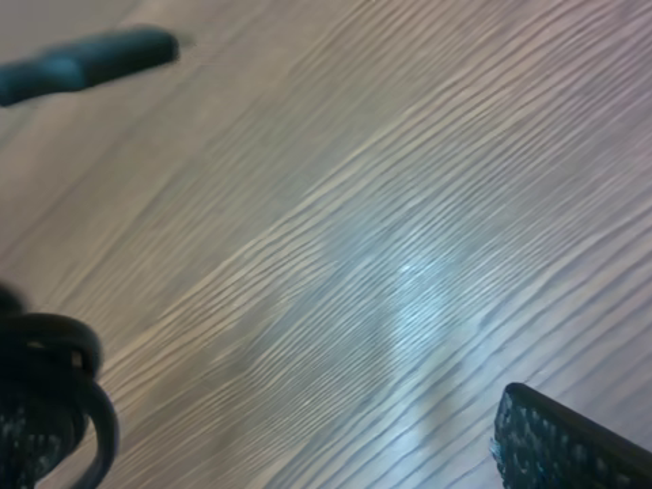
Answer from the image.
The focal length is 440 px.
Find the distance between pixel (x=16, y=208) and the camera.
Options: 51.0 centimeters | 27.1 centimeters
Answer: 51.0 centimeters
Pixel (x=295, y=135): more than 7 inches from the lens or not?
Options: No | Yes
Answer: Yes
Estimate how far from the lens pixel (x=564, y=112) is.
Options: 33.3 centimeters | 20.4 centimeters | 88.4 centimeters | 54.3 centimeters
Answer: 33.3 centimeters
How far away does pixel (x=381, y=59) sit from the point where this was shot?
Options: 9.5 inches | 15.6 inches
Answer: 15.6 inches
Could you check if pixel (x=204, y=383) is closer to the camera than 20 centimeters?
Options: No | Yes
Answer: No
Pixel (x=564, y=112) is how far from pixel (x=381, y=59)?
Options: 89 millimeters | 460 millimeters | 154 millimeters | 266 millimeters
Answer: 154 millimeters
